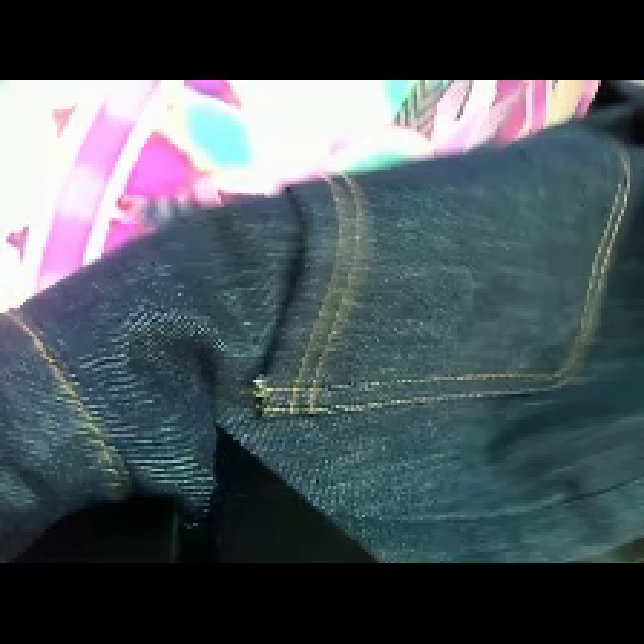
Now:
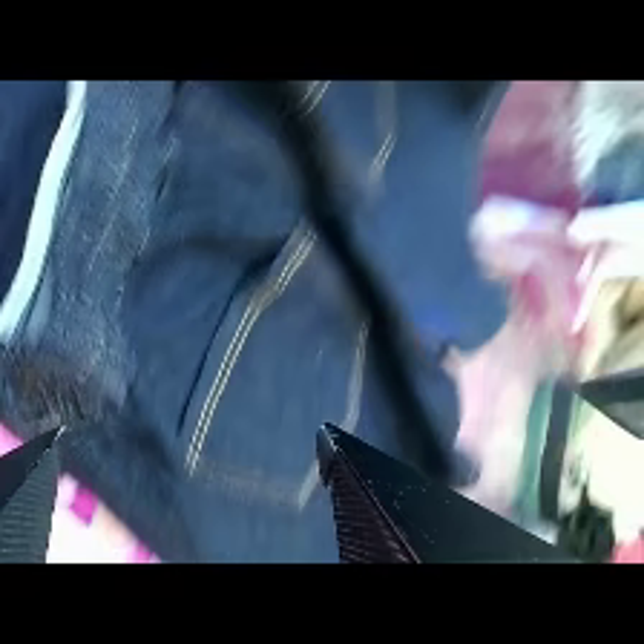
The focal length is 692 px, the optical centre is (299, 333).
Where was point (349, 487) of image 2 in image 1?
on the gripper
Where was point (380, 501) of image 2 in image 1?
on the gripper
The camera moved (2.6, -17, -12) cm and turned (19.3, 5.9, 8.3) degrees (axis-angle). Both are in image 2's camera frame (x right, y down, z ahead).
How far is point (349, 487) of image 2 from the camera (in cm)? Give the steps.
In image 1: it moves with the camera, so can't triangulate
Depth by eye: about 14.2 cm
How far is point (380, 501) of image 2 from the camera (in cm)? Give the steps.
In image 1: it moves with the camera, so can't triangulate
Depth by eye: about 12.5 cm
